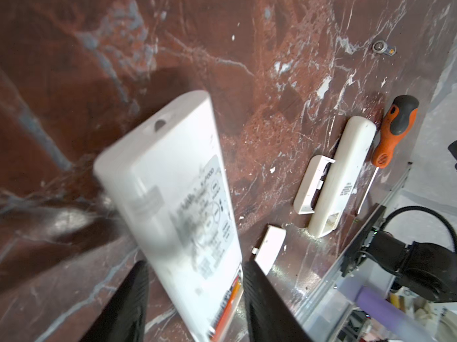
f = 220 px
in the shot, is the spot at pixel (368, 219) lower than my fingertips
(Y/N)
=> N.
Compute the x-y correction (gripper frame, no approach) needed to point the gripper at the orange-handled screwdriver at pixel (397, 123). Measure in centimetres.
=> 27.7 centimetres to the right / 2.2 centimetres down.
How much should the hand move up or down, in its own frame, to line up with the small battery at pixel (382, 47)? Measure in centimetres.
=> 7.1 centimetres up.
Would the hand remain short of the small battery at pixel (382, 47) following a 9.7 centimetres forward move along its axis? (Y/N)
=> Y.
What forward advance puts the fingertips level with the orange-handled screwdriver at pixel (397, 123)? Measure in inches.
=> Approximately 8.6 inches.
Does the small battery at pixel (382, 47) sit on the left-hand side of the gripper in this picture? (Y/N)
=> N.
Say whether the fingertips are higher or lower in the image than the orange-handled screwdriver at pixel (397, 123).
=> Lower.
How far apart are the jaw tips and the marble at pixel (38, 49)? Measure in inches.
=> Approximately 3.8 inches.
